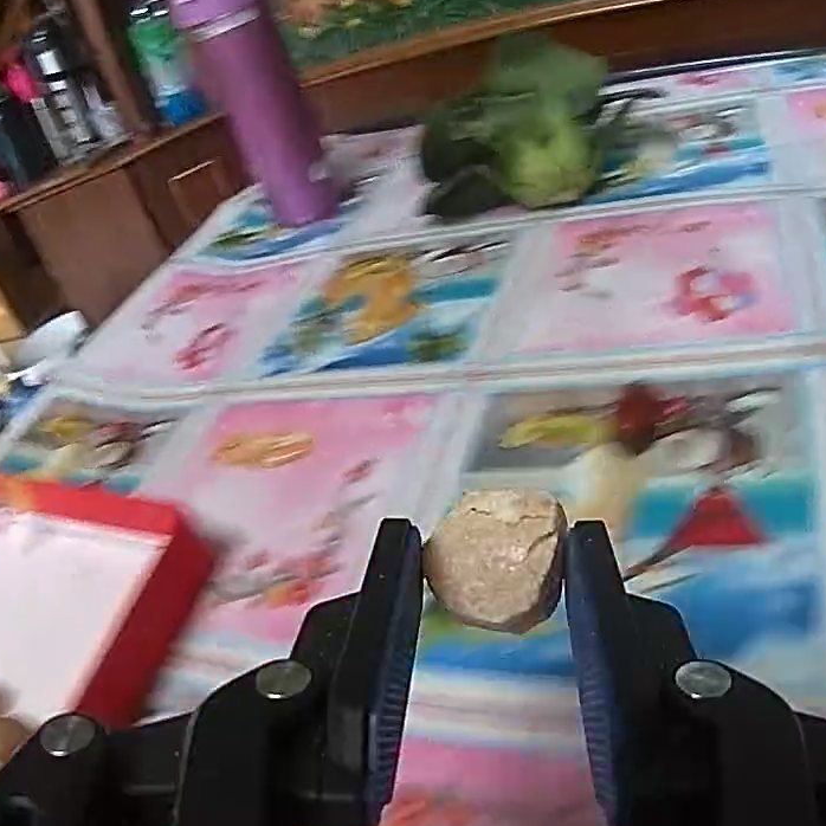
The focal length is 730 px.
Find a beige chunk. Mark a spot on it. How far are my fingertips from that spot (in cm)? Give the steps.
Where the fingertips would meet: pixel (498, 552), depth ≈ 12.9 cm
Beige chunk: pixel (490, 557), depth ≈ 11.5 cm
Forward = object depth - fingertip depth = 11.5 - 12.9 = -1.4 cm
Right of the fingertips ≈ -0.1 cm
Down from the fingertips ≈ -0.3 cm
Total distance = √(forward² + right² + down²) = √((-1.4)² + (-0.1)² + (-0.3)²) = 1.4 cm
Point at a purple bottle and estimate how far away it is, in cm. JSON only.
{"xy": [220, 2], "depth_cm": 44.5}
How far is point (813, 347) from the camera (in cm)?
26.3
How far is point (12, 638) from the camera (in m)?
0.235
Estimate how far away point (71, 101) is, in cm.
153.9
